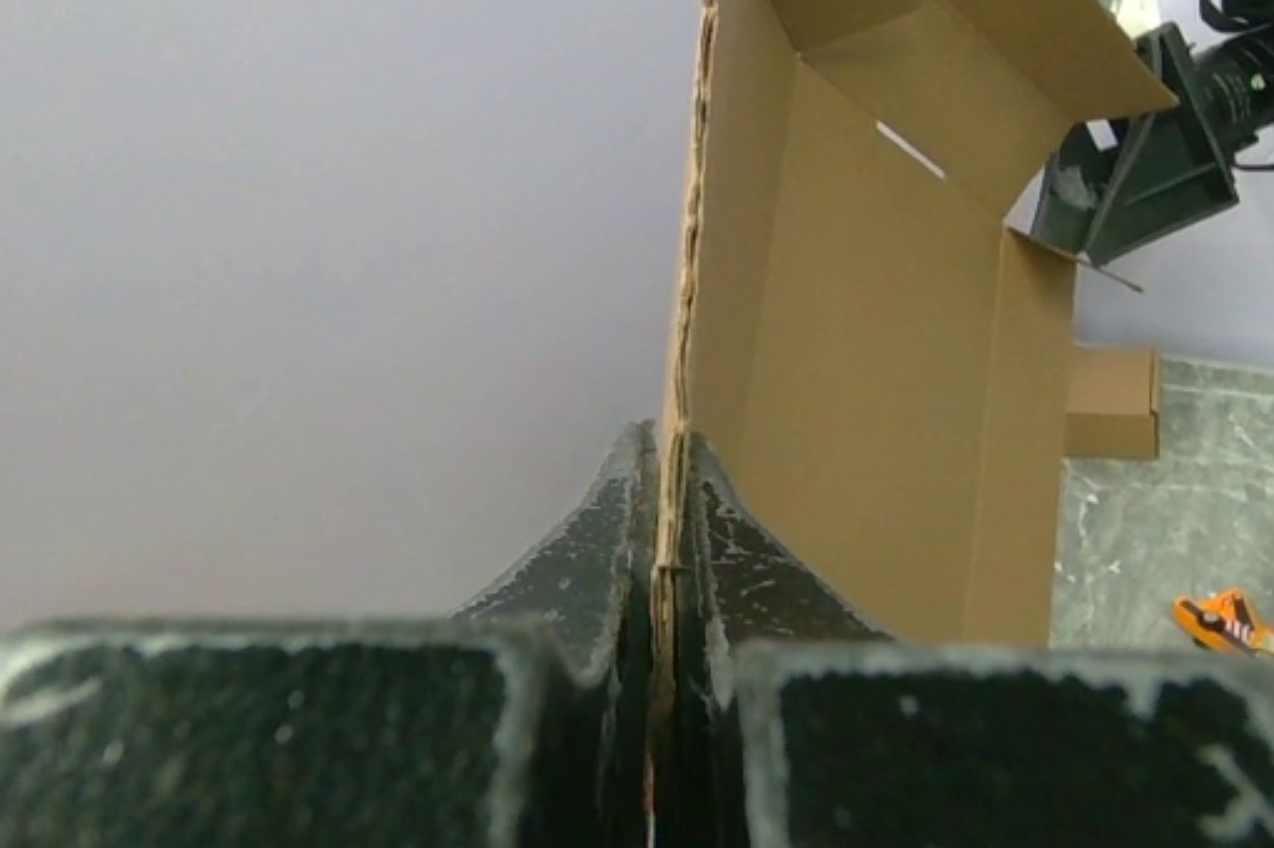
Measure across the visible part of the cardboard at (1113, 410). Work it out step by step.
Physical size ≈ 9.6 cm
Edges: (1113, 350), (1113, 457)
Apparent size = 457 − 350 = 107 px
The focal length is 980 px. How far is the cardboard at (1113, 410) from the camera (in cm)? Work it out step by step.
Distance = focal length × physical size / apparent size = 980 × 9.6 / 107 = 87.9 cm
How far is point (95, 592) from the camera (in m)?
0.609
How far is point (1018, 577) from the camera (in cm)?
49.8
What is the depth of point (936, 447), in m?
0.461
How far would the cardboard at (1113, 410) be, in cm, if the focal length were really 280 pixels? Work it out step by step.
Distance = focal length × physical size / apparent size = 280 × 9.6 / 107 = 25.1 cm
